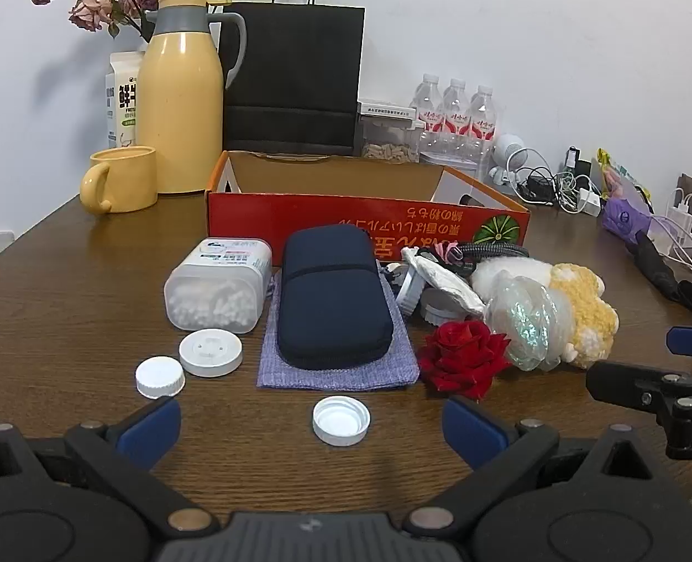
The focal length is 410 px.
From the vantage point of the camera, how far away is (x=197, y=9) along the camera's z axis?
19.27 inches

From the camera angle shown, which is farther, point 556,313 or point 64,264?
point 64,264

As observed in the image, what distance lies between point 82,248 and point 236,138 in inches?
15.52

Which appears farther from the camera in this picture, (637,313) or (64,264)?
(637,313)

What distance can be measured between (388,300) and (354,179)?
0.330m

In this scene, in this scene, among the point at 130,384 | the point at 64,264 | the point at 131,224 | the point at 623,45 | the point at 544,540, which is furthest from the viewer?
the point at 623,45

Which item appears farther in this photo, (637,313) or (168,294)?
(637,313)

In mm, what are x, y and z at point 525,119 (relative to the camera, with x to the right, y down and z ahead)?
(427, -382, 858)

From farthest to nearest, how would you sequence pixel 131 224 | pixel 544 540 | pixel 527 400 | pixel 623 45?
pixel 623 45 > pixel 131 224 > pixel 527 400 > pixel 544 540

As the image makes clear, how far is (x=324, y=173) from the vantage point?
57.6 centimetres

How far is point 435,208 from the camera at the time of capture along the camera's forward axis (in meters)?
0.384

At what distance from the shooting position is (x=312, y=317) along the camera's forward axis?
25.9cm

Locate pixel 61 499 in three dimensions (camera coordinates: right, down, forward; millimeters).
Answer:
(-48, 38, 51)

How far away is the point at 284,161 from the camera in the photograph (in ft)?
1.828

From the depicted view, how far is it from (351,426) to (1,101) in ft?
3.423

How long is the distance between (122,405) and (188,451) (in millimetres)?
54

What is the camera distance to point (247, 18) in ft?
2.009

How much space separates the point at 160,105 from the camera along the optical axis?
1.687 feet

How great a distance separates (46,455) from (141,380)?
148 millimetres

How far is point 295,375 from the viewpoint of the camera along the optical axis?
0.243 meters

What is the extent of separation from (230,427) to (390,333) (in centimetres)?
11.3

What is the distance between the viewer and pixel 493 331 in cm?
26.3

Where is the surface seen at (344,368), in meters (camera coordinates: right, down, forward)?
(-0.001, 0.054, 0.251)
